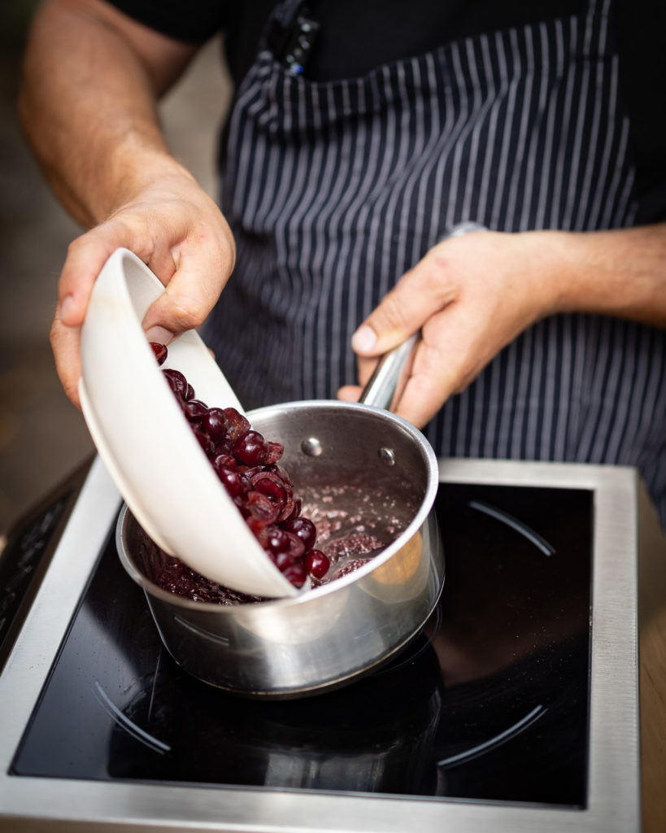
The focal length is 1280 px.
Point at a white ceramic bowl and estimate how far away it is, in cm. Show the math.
Location: (164, 433)
Opposite edges: (99, 276), (234, 588)
Size in the image = √((234 − 99)² + (588 − 276)²) = 340 px
Physical size ≈ 15.7 cm
Distance = focal length × physical size / size in the image = 1280 × 15.7 / 340 = 59.1 cm
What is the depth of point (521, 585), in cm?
74.7
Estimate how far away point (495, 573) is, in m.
0.76
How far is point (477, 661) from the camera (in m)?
0.70
